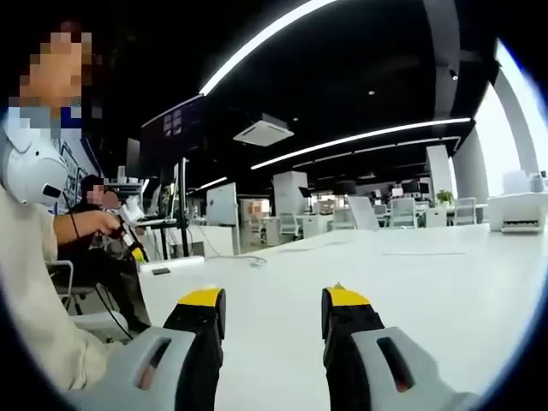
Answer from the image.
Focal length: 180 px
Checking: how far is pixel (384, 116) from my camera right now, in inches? 115.7
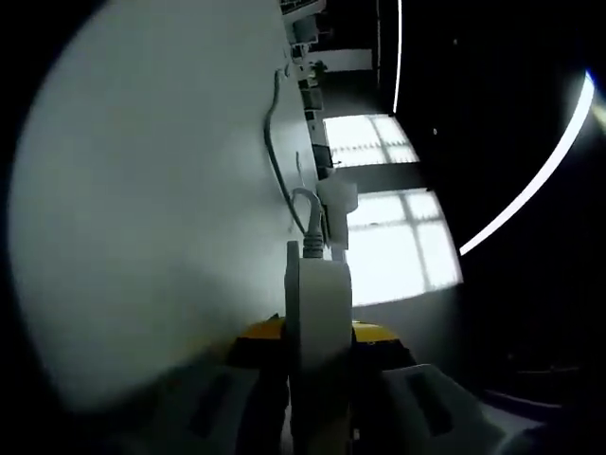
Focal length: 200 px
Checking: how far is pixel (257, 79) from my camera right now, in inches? 8.2
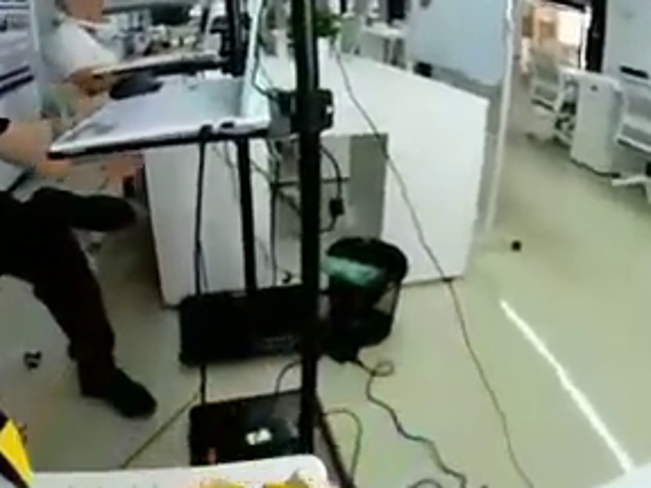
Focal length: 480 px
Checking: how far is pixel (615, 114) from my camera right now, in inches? 123.6
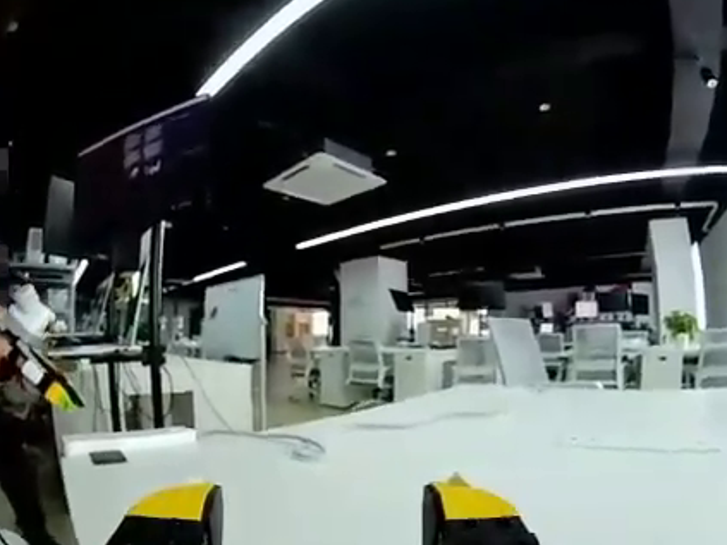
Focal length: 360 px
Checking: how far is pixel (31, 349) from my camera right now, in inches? 14.5
